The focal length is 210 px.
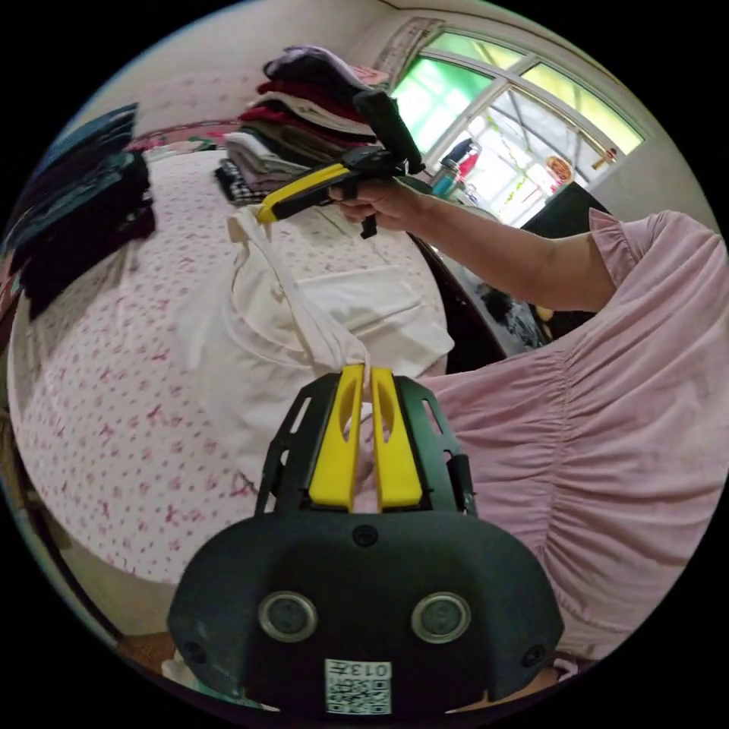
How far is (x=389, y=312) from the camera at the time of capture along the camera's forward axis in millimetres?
556

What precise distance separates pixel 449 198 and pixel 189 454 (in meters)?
1.71

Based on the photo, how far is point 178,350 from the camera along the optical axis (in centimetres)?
28.3

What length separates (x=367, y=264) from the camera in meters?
0.61

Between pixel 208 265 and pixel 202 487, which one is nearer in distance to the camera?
pixel 202 487

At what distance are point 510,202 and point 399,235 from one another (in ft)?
13.30

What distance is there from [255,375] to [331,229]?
1.781ft

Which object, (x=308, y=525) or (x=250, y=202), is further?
(x=250, y=202)

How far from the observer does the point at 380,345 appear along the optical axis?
0.50 m

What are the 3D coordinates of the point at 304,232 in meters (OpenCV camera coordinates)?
(-0.183, -0.408, 0.546)

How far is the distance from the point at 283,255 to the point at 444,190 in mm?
1302

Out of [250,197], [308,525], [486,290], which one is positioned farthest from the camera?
[486,290]

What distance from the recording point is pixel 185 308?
31.2 centimetres

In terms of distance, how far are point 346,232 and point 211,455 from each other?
0.72m

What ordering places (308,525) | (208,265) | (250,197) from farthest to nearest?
(250,197), (208,265), (308,525)

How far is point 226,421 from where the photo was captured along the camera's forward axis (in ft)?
0.95

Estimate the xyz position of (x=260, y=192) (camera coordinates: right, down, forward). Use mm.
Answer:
(-328, -550, 478)

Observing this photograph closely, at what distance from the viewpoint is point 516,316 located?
0.87 m

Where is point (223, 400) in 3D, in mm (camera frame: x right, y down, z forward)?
(-232, 50, 300)

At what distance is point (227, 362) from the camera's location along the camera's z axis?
32.4 centimetres

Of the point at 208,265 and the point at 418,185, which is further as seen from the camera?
the point at 418,185

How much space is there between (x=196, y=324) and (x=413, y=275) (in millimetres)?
671

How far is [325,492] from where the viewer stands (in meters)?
0.06
